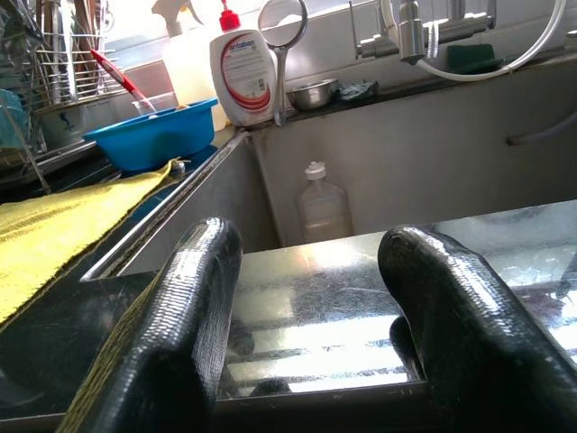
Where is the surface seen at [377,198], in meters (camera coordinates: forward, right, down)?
(0.591, 0.136, -0.029)

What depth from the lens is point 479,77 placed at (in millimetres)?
486

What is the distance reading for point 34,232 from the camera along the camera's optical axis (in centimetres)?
28.7

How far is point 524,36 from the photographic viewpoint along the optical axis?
0.526 m

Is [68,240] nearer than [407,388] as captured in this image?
No

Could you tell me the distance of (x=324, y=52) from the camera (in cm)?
55.8

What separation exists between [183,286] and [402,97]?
1.696ft

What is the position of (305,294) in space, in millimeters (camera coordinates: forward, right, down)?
(125, 4, 27)

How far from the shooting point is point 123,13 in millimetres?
569

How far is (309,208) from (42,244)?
34.2 centimetres

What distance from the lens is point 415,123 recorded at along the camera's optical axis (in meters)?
0.538

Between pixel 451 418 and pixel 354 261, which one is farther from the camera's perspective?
pixel 354 261

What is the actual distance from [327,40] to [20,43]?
40.4cm

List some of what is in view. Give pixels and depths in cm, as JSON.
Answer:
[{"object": "bottle", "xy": [323, 203], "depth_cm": 52.7}]

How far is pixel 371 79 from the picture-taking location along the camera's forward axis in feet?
1.810

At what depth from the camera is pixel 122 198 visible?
12.43 inches

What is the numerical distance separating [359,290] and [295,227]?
50.0cm

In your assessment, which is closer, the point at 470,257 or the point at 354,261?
the point at 470,257
